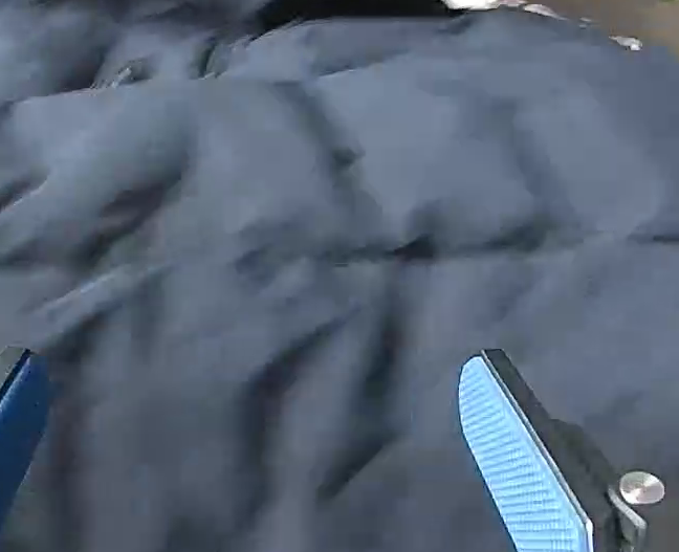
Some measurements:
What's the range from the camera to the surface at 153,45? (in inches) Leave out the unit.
11.6

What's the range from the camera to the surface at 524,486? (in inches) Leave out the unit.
3.5

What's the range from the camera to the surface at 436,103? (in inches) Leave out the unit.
9.2

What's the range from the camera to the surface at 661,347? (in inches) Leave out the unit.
7.1

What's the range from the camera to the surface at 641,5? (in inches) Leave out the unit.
58.4

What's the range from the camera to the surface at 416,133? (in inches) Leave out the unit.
8.7

